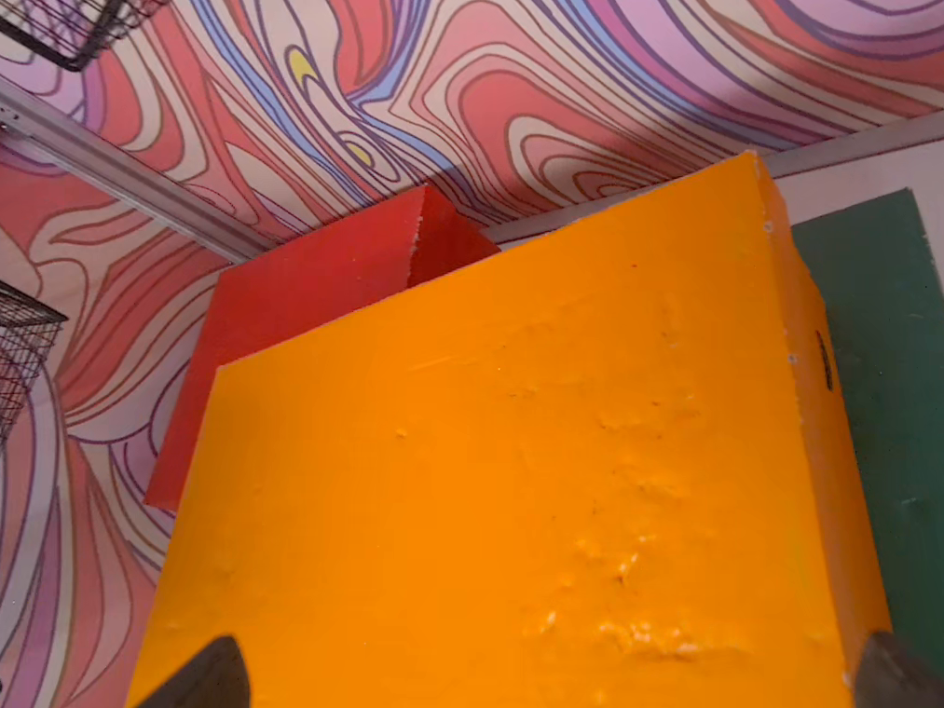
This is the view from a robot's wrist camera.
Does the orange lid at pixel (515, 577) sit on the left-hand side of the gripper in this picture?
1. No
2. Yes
2
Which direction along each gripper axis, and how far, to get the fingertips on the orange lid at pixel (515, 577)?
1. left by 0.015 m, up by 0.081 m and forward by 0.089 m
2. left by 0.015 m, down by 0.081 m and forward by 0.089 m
2
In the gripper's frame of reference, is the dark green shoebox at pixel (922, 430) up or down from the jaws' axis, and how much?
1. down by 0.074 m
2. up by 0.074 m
1
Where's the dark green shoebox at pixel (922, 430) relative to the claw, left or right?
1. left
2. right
2
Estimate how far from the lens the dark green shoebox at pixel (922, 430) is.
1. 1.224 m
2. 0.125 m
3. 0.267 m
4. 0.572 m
3
